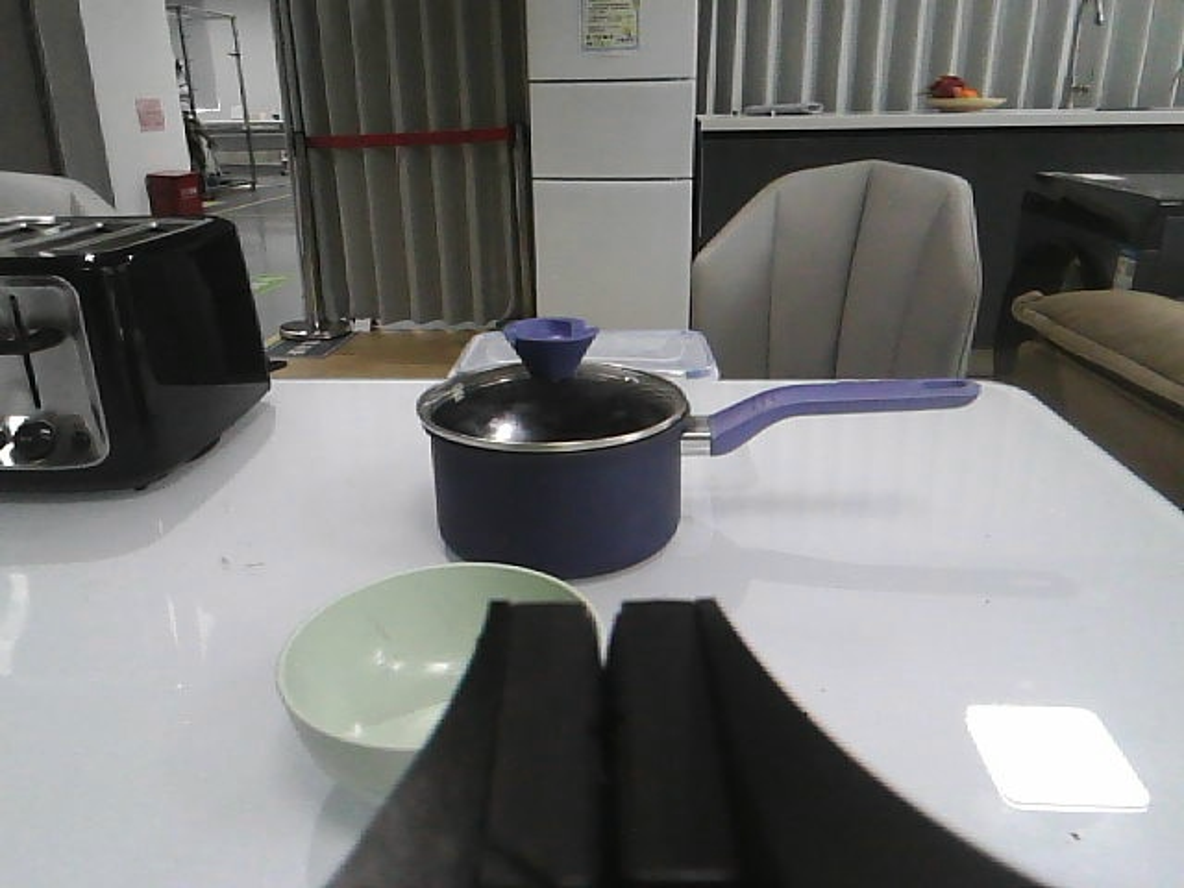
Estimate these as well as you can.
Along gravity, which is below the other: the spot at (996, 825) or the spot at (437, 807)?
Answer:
The spot at (996, 825).
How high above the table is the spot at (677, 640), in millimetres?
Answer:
214 millimetres.
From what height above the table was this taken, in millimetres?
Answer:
275 millimetres.
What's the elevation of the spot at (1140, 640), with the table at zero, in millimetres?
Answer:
0 millimetres.
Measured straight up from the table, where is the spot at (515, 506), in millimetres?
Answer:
51 millimetres.
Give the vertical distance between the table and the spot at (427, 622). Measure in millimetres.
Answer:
26 millimetres.
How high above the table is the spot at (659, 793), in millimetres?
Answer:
214 millimetres.
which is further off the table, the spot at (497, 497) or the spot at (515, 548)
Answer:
The spot at (497, 497).
